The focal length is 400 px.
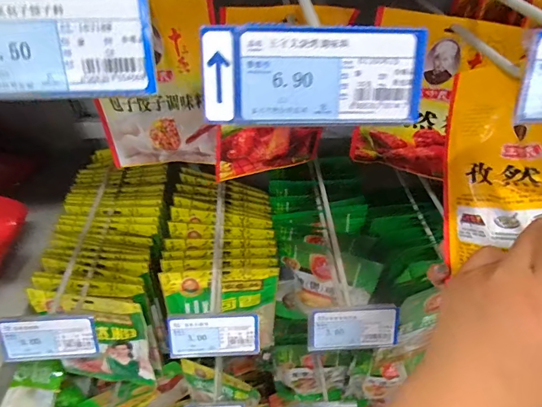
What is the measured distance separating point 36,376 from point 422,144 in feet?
1.950

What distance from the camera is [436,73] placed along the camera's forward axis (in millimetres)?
338

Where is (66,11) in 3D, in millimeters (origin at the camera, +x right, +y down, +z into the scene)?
(-79, -74, 153)

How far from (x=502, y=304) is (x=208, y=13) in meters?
0.282

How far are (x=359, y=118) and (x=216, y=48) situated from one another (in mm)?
69

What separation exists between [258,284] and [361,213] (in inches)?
6.64

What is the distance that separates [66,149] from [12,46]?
55.7cm

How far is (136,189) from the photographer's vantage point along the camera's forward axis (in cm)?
54.3

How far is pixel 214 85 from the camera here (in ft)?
0.558

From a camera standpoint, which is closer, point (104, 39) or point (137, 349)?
point (104, 39)

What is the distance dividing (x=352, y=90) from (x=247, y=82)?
0.046m

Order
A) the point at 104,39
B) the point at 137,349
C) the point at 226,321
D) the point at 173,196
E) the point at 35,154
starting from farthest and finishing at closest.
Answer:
1. the point at 35,154
2. the point at 173,196
3. the point at 137,349
4. the point at 226,321
5. the point at 104,39

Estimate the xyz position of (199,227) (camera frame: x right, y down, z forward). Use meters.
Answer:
(-0.091, 0.031, 0.507)

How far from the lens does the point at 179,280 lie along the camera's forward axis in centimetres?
44.9

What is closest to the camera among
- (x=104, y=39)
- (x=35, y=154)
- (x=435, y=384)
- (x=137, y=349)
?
(x=104, y=39)

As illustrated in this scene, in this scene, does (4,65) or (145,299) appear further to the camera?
(145,299)

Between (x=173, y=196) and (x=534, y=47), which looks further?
(x=173, y=196)

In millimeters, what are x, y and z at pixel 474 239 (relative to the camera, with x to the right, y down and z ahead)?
(147, 26, 287)

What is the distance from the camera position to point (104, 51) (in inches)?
6.23

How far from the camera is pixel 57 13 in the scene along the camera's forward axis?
0.153m

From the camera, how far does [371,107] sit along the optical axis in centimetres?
17.7

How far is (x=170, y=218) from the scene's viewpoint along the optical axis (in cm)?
51.5

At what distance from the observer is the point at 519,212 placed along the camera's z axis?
259mm
